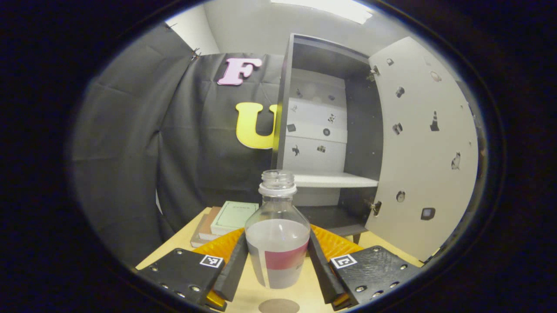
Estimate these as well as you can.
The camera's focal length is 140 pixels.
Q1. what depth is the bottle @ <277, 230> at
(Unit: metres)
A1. Around 0.10 metres.

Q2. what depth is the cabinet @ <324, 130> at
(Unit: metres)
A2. Around 0.66 metres.

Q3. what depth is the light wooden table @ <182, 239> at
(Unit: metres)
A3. Around 0.37 metres.

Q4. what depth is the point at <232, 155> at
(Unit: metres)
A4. Around 0.77 metres.

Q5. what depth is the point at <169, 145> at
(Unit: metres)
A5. Around 0.69 metres.

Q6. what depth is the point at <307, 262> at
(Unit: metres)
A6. Around 0.38 metres.

